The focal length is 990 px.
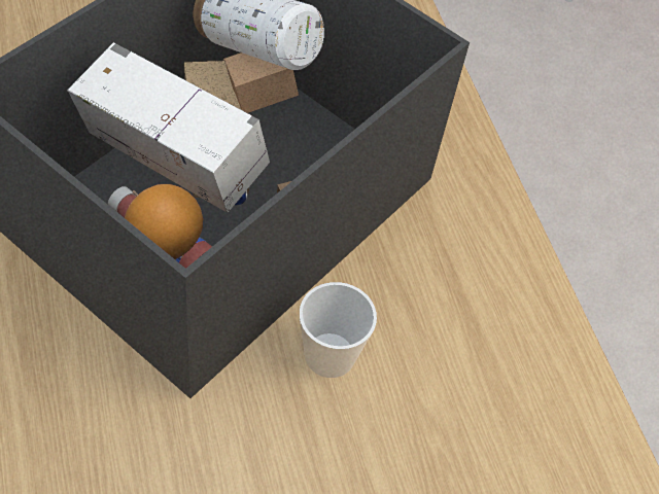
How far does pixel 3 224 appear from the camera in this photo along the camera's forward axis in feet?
3.46

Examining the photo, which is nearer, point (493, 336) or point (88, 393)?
point (88, 393)

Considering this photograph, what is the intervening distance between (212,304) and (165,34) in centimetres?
36.9

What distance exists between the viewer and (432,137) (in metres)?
1.09

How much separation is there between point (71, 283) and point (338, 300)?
0.28m

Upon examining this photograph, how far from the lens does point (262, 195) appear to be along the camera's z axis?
3.740 ft

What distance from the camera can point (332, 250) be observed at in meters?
1.05

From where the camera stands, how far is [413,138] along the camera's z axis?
41.11 inches

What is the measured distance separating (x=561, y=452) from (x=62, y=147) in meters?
0.62

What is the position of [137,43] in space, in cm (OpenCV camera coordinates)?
(-20.8, -22.0, 107.2)

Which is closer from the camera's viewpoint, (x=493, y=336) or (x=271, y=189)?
(x=493, y=336)

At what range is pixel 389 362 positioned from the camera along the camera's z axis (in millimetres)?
1032

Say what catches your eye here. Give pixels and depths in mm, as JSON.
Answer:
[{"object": "box", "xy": [258, 81], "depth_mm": 1054}, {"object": "jar", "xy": [264, 29], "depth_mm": 997}, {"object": "cup", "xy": [335, 325], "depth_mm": 1031}]

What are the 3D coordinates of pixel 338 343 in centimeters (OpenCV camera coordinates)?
(0.9, 10.1, 103.5)

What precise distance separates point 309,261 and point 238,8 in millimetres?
272

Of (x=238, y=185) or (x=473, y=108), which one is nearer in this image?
(x=238, y=185)

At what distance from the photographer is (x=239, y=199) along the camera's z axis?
38.74 inches

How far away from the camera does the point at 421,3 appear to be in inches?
53.66
